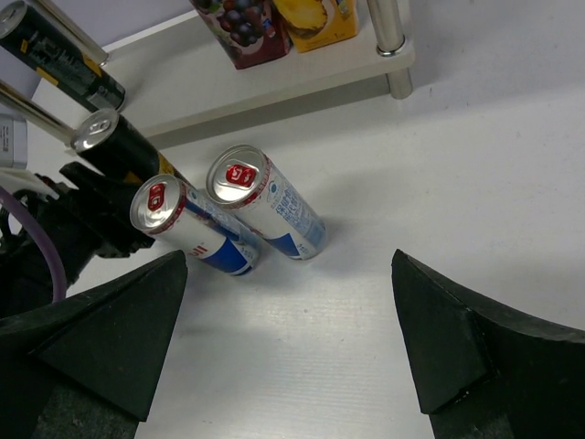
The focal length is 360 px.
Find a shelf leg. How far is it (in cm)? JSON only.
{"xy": [385, 13], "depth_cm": 31.0}
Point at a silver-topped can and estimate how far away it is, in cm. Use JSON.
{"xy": [247, 185], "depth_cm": 25.8}
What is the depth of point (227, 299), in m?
0.38
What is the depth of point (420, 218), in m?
0.34
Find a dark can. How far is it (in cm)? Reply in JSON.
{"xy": [29, 37], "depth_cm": 39.1}
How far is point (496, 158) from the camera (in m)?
0.33
